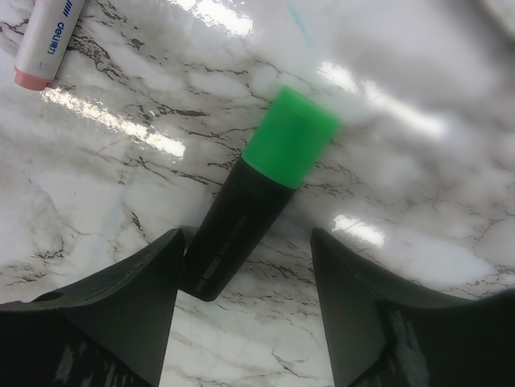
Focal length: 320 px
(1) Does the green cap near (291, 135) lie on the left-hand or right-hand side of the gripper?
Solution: Right
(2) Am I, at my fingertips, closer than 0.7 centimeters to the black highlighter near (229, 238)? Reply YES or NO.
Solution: NO
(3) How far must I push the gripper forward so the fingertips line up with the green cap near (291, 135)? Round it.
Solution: Roughly 1 centimeter
